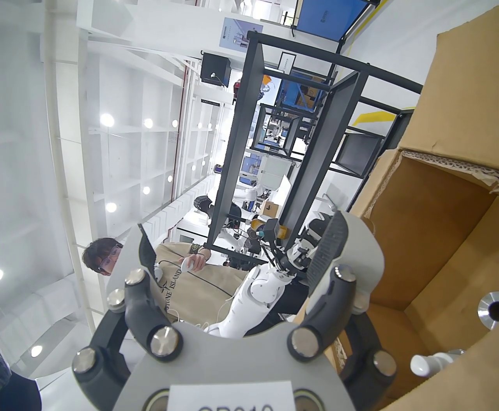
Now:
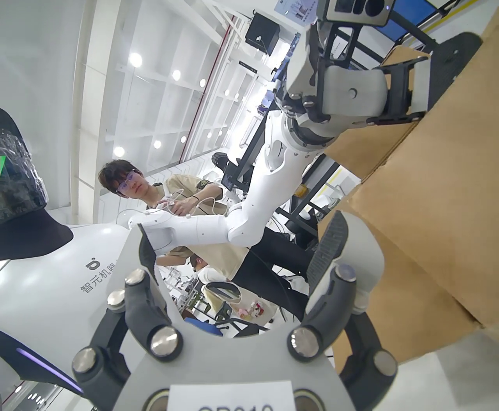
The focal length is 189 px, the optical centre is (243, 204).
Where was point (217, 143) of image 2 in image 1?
[203, 172]
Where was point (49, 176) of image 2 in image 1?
[50, 249]
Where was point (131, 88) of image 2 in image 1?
[109, 147]
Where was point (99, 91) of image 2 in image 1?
[77, 159]
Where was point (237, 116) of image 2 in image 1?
[215, 143]
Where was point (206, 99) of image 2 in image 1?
[182, 136]
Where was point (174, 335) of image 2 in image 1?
on the gripper
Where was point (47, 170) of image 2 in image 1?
[44, 246]
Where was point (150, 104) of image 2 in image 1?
[131, 156]
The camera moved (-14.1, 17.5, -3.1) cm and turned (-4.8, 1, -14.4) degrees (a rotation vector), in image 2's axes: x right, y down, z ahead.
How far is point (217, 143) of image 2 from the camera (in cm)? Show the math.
In image 1: (203, 172)
Lens distortion: small
Corrected for the turn = (203, 172) rotated by (4.8, -1, 14.4) degrees = (210, 146)
Parallax in x = 210 - 217 = -7 px, too small to triangulate
Depth by eye ~ 585.2 cm
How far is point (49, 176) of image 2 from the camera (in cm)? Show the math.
In image 1: (50, 249)
Lens distortion: too large to triangulate
Depth by eye ~ 320.2 cm
